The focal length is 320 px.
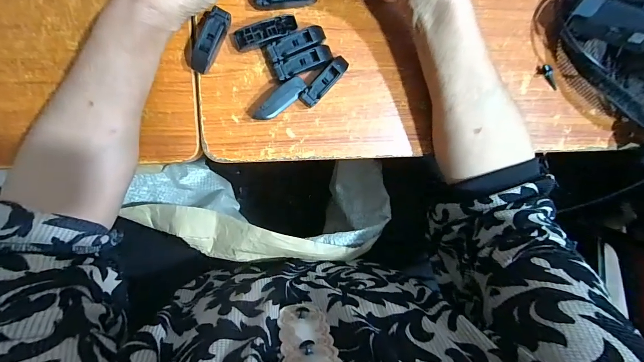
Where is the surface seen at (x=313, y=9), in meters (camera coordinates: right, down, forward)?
(-0.008, -0.160, 0.300)

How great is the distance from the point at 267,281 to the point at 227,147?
13.2 centimetres

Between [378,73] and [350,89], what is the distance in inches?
1.29

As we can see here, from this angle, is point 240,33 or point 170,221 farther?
point 170,221

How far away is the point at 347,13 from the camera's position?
0.306 metres

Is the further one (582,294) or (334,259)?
(334,259)

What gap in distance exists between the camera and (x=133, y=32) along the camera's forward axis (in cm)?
23.3

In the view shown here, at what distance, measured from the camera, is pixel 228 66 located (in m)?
0.290

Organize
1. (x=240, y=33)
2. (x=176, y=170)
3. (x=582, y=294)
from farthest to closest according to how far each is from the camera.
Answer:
1. (x=176, y=170)
2. (x=240, y=33)
3. (x=582, y=294)

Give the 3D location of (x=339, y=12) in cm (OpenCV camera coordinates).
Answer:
(1.7, -16.0, 30.5)

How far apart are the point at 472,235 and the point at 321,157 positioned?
15.7 cm

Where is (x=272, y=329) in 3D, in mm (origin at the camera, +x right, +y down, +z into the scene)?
(-39, 116, 250)

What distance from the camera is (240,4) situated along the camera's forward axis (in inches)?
11.26

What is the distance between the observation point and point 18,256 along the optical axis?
0.718 ft

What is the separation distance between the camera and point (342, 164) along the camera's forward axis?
1.438 feet

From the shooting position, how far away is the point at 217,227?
0.349 meters

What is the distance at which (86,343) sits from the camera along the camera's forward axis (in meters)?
0.203

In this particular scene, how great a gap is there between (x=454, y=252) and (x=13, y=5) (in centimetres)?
45.1

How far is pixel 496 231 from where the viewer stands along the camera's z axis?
0.908 feet

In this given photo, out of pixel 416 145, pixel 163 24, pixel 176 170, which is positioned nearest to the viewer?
pixel 163 24

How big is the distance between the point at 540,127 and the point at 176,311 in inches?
16.50

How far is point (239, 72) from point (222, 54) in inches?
0.83

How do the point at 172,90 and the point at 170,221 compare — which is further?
the point at 170,221
